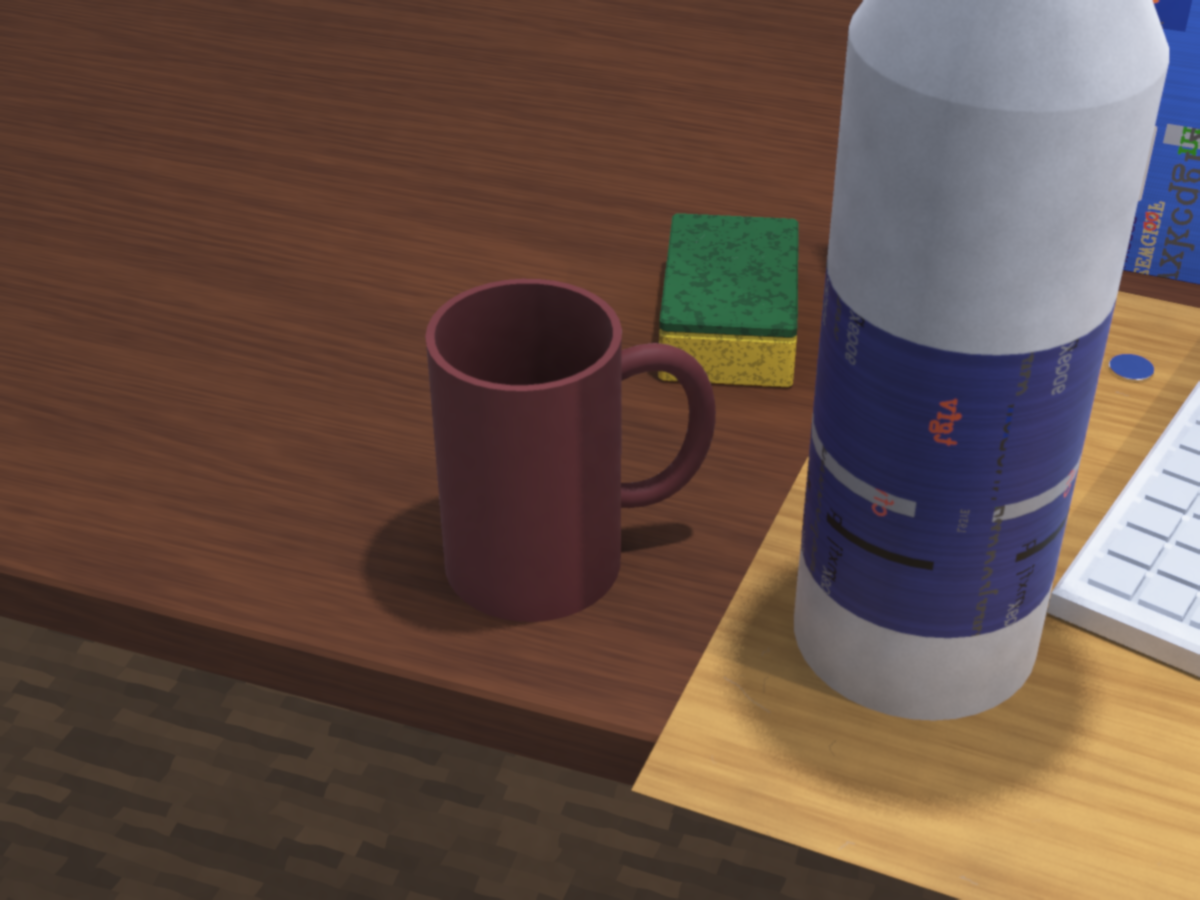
[request] Is the mug at column 542, row 443 more remote from the camera than the sponge at column 733, row 297? (Y/N)
[reply] N.
[request] Are the camera and the coin at column 1131, row 368 separated by more than 20 inches? (Y/N)
[reply] Y.
[request] How far off is the sponge at column 733, row 297 from the coin at column 1131, row 368, in inches? No need to be exact. Don't use digits.
[reply] Seven inches.
[request] Of point column 662, row 231 and point column 139, row 667, which one is farther from the camera?
[reply] Point column 139, row 667.
[request] What depth would a depth sensor at the camera report for point column 733, row 315, in inches? No need to be exact. Don't use digits.
[reply] Twenty-eight inches.
[request] Report the point-to-point distance between the mug at column 542, row 443 and point column 950, row 7. (Unit: inches) No need to be exact. Don't use digits.
[reply] Eight inches.
[request] Say the depth of point column 950, row 7. (Unit: inches) No need to be exact. Don't use digits.
[reply] Seventeen inches.
[request] What's the spatial distance between point column 662, row 231 and point column 457, row 582, in inches? No need to be exact. Don't use digits.
[reply] Eleven inches.
